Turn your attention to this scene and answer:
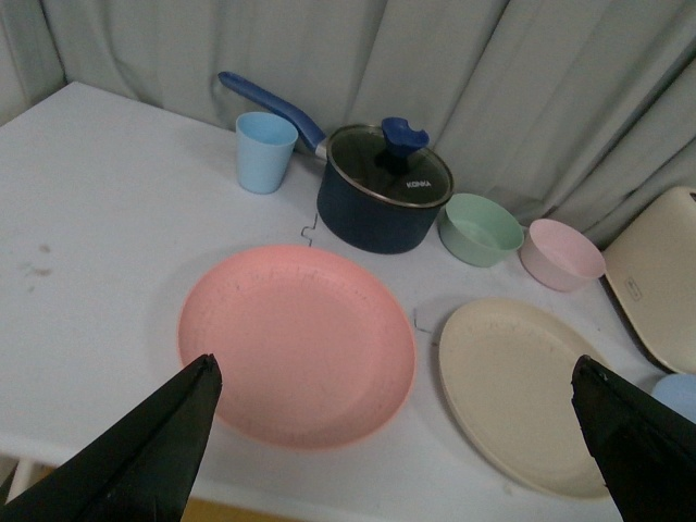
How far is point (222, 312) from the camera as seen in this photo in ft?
1.378

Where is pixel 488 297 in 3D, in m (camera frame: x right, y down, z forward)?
(0.184, 0.039, 0.564)

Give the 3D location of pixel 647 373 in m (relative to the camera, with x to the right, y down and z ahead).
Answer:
(0.386, 0.137, 0.553)

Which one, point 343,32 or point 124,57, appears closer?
point 343,32

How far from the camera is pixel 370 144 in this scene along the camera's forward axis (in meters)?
0.552

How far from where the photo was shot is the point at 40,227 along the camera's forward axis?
439 millimetres

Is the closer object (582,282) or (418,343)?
(418,343)

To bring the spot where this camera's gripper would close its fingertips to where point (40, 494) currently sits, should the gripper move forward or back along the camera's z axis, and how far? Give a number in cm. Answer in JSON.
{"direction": "back", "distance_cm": 4.1}

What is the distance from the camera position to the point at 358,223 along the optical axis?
525mm

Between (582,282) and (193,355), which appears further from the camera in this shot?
(582,282)

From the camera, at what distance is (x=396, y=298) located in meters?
0.515

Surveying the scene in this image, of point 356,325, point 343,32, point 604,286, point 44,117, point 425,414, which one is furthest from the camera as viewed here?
point 604,286

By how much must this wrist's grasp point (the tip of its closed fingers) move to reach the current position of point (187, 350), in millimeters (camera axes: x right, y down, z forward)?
(-146, 50, 269)

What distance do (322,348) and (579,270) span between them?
42.8 centimetres

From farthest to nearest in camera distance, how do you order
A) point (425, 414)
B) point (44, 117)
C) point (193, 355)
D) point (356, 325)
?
1. point (44, 117)
2. point (356, 325)
3. point (425, 414)
4. point (193, 355)

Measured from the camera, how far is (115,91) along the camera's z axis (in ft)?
2.046

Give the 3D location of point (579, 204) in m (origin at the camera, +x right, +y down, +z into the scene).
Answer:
(0.348, -0.094, 0.648)

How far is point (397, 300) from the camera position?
18.33 inches

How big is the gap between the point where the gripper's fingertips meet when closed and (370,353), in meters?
0.345

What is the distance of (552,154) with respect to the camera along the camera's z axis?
603mm

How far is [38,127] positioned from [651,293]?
32.23 inches

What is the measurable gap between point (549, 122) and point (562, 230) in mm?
175

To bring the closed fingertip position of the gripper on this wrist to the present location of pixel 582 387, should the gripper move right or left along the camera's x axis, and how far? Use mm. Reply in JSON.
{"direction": "right", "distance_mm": 44}

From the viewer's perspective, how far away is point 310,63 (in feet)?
1.768

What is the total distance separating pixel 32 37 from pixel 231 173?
0.287m

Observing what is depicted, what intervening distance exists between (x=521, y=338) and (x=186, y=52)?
1.804ft

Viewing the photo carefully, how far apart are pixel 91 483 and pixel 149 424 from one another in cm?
1.3
